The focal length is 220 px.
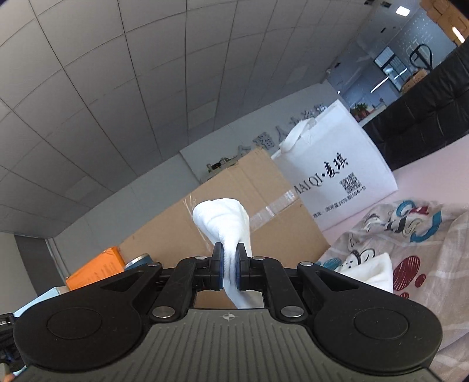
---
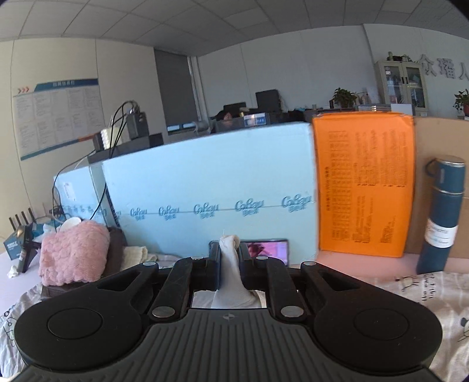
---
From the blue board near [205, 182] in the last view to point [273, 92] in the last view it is 358 cm.
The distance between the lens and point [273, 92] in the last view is 344 cm.
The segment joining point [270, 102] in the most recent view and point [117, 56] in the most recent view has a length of 257 cm.
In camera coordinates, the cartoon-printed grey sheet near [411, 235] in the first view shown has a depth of 20 cm.
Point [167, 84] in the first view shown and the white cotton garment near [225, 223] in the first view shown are 266 cm apart.
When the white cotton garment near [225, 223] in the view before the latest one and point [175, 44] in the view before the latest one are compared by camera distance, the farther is point [175, 44] in the view before the latest one.
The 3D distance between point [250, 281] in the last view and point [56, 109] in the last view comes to 263 cm.
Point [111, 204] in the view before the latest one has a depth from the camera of 382 cm.
